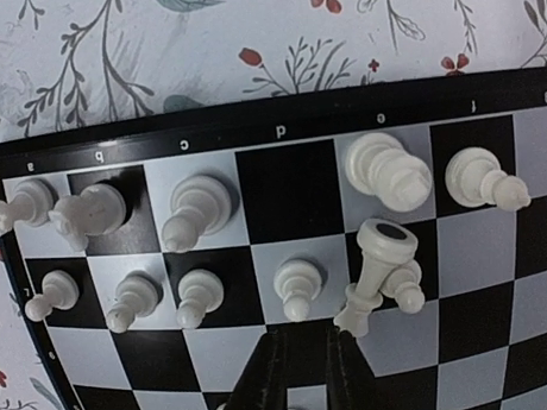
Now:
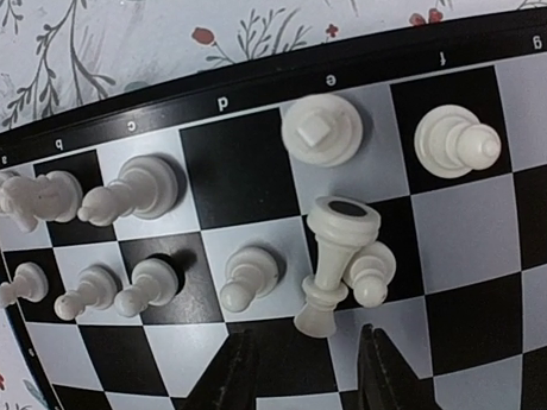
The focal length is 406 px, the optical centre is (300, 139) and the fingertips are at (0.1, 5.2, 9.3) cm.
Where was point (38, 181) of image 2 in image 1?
[86, 197]
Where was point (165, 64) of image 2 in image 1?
[210, 81]
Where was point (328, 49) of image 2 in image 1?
[381, 90]
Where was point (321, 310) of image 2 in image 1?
[359, 314]
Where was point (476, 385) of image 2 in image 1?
[470, 371]
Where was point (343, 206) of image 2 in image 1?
[387, 229]
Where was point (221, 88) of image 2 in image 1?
[280, 117]
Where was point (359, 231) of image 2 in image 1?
[402, 252]
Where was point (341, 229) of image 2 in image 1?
[388, 250]
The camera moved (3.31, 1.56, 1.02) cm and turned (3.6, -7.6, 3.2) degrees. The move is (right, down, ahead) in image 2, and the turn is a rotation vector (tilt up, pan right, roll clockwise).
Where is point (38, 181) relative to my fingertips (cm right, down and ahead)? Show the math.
Match in image 1: (86, 197)
Lens distortion: too large to triangulate
Depth by eye ≈ 11.0 cm
Right of the camera ≈ -8.3 cm
Down from the camera ≈ 1.3 cm
From the fingertips = (right, down, depth) - fingertips = (-8.3, 1.3, 11.0) - (0.1, 5.2, 9.3) = (-8.4, -3.9, 1.7) cm
Between the fingers? no
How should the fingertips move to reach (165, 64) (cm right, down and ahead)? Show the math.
Match in image 1: (210, 81)
Lens distortion: small
Corrected for the turn = (210, 81) rotated by (-3.6, 7.6, -3.2) degrees = (263, 111)
Parallax in x = 263 - 165 = 98 px
Pixels from centre = 263 - 300 = -37 px
Depth = (focal length × move right - pixels from centre × move ahead) / parallax = (406 × 3.31 - (-37) × 1.02) / 98 = (1343.86 - (-37.74)) / 98 = 1381.6 / 98 = 14.1 cm
Right of the camera ≈ -4.9 cm
Down from the camera ≈ -2.7 cm
From the fingertips = (right, down, depth) - fingertips = (-4.9, -2.7, 14.1) - (0.1, 5.2, 9.3) = (-5.0, -7.9, 4.8) cm
Between the fingers? no
